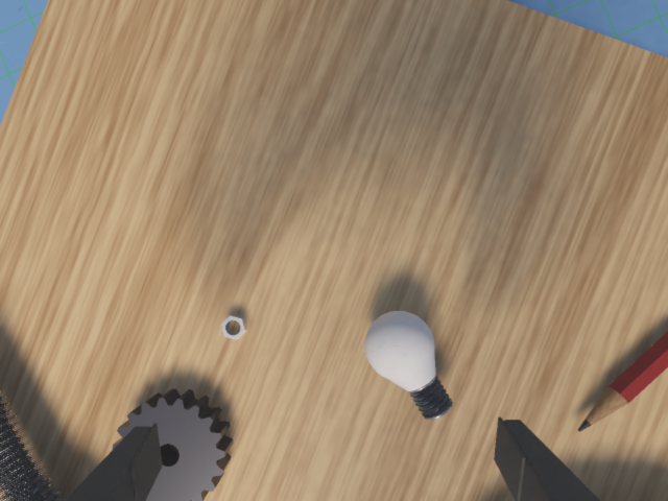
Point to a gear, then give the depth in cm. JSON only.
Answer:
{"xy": [191, 439], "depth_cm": 18.8}

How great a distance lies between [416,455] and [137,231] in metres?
0.16

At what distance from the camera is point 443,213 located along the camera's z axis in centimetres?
19.6

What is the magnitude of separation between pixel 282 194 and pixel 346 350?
0.248 feet

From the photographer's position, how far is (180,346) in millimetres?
202

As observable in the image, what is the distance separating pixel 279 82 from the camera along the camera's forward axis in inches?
7.87

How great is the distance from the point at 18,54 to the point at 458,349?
245mm

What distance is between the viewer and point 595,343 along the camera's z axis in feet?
0.63

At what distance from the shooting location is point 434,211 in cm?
19.6

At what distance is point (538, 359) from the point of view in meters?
0.19

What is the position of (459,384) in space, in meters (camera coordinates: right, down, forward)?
(0.056, 0.059, 0.196)

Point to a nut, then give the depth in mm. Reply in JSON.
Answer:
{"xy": [228, 330], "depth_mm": 198}

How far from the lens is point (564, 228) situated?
7.63 inches

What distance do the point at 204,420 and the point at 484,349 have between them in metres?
0.12

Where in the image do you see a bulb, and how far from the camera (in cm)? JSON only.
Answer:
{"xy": [408, 360], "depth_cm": 16.9}

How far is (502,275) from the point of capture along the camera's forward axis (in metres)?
0.20

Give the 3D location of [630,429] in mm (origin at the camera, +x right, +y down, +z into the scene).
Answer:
(129, 78, 192)
